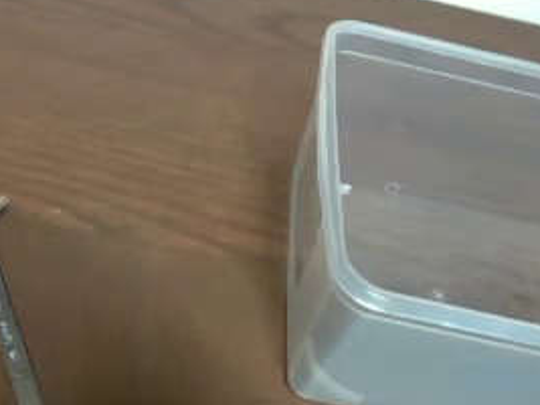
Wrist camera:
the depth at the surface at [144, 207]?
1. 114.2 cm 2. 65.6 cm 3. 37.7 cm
3.

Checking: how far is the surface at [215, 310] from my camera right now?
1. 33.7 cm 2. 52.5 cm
1.

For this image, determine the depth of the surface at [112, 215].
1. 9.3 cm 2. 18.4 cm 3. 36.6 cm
3.

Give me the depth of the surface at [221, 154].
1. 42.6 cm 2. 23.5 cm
1.

